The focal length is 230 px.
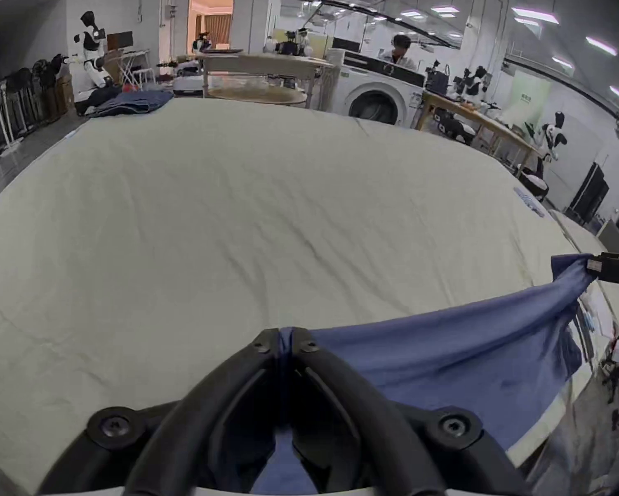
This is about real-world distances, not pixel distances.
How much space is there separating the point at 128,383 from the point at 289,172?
437 mm

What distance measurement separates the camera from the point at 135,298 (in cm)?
21.4

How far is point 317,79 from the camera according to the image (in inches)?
56.31

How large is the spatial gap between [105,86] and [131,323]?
3.76 metres

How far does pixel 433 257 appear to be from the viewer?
1.247 feet

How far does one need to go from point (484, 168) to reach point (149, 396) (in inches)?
50.90

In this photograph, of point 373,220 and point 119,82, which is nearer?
point 373,220

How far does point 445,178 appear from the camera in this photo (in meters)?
0.63

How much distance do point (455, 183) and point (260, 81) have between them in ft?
5.62

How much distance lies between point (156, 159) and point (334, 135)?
1.661 feet

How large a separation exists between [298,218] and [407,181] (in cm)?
34.1

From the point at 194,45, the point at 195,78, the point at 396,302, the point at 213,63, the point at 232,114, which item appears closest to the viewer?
the point at 396,302

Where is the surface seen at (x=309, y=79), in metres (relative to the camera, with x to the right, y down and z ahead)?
(0.032, -1.158, 1.351)

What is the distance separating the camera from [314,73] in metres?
1.27

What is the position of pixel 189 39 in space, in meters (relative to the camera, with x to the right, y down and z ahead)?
(-2.877, -5.235, 3.769)

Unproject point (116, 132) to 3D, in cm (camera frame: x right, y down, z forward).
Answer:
(-53.0, -31.4, 44.4)

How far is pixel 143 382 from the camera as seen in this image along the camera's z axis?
165 millimetres

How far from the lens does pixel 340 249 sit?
346mm

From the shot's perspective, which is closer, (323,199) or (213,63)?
(323,199)

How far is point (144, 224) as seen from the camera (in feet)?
0.93

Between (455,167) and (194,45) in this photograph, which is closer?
(455,167)

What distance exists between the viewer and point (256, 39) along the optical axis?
409.0 centimetres

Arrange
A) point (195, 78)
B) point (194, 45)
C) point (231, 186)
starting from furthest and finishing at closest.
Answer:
point (195, 78), point (194, 45), point (231, 186)
